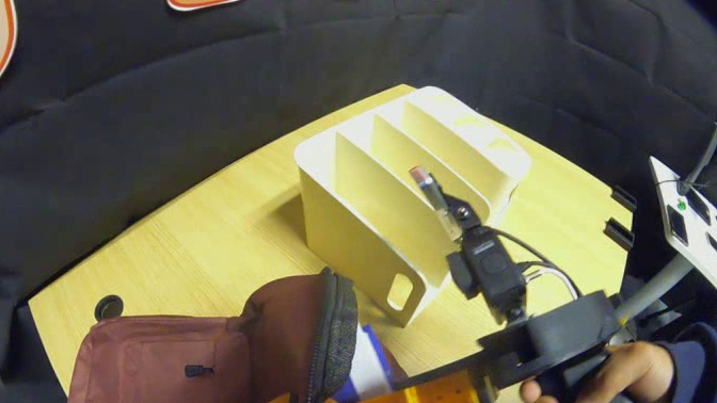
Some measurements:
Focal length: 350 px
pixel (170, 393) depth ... 0.263 m
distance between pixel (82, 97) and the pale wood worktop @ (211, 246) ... 0.347 m
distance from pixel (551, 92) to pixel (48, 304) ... 1.548 m
